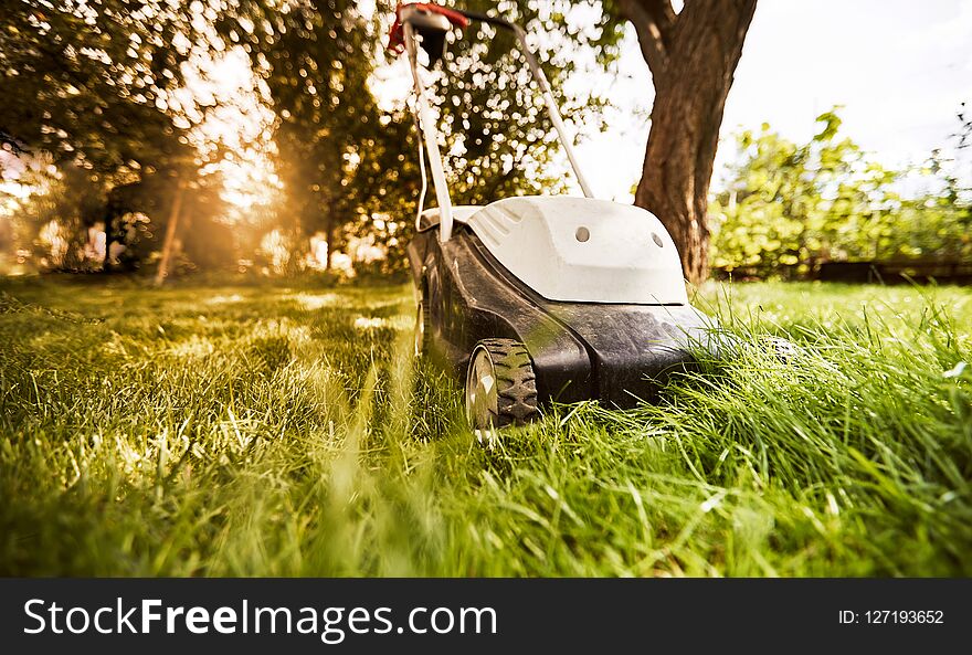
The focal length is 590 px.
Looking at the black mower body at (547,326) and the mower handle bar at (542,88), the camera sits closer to the black mower body.
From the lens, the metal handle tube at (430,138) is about 4.5 ft away.
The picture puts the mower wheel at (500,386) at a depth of 3.0 ft.
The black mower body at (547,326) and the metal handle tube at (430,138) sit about 2.1 ft from each other.
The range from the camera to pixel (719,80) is 5.8 ft.
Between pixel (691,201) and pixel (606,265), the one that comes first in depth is pixel (606,265).
